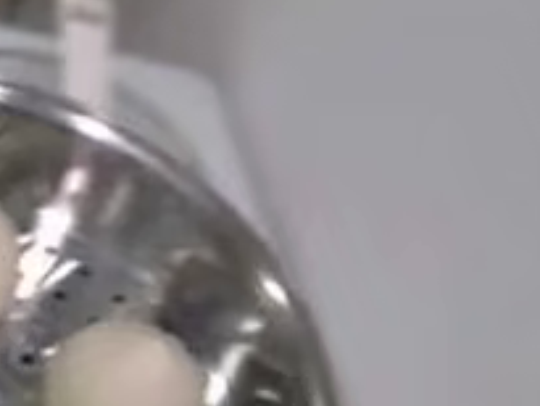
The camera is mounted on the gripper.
Is the point at (88,135) located more distant from the camera compared to the point at (364,30)? Write 1 for yes and 0 for no.
=> 0
How far is the point at (478,212) from where the picture was taken? Answer in centimeters. No need to be exact.
=> 59
Let me know the depth of the point at (140,235). Answer in centimeters. No need to be exact.
=> 45
I want to know how far the point at (198,243) is from the point at (486,22). Answer in centimeters. No need to be exact.
=> 30
From the camera, how far is the point at (25,151)? Answer in centimeters. No need to be exact.
=> 43
Taking 90cm as the threshold, is the point at (486,22) beyond it from the camera? Write 1 for yes and 0 for no.
=> 0
Is the camera more than 20cm away from the point at (198,243)? Write 1 for yes and 0 for no.
=> 1
